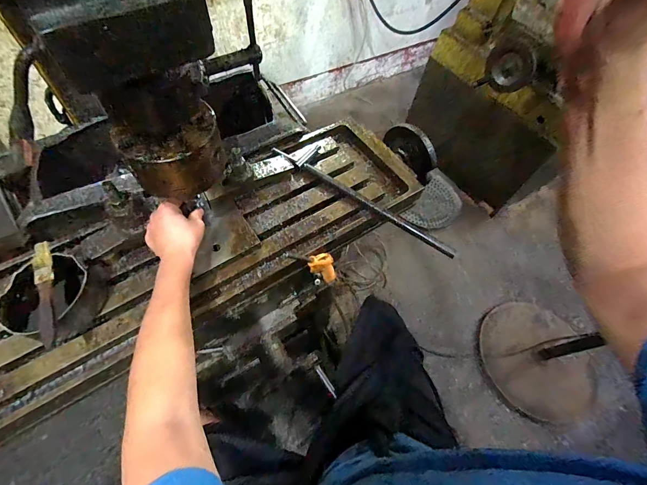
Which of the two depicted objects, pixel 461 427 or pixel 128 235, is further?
pixel 461 427

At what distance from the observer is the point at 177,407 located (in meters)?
0.30

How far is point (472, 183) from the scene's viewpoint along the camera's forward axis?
188.8 centimetres

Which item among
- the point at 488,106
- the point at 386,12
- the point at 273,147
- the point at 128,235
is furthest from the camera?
the point at 386,12

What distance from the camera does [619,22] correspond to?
19.3 centimetres

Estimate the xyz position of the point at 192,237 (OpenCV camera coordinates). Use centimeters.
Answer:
(-18.5, -0.8, 44.2)

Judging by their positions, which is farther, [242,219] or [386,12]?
[386,12]

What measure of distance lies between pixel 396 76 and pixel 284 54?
0.99m

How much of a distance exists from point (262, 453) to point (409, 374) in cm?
29.9

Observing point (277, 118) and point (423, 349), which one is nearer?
point (277, 118)

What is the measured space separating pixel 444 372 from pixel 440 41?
59.01 inches

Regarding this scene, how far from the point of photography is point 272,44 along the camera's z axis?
1.62 metres

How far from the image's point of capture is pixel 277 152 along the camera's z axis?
0.63 m

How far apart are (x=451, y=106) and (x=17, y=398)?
1.93 m

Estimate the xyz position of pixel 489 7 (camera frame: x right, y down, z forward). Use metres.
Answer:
(0.663, -0.945, 1.286)

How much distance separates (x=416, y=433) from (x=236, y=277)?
0.39 meters

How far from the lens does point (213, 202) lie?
529 mm

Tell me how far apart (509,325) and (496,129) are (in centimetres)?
89.6

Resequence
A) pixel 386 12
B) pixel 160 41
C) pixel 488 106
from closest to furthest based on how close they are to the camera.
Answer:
pixel 160 41 → pixel 488 106 → pixel 386 12

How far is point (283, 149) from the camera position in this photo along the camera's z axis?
2.107ft

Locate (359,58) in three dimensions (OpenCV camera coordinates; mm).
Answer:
(221, -1161, 1988)

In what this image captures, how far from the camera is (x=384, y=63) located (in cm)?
217.5

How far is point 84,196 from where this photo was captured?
53.0cm
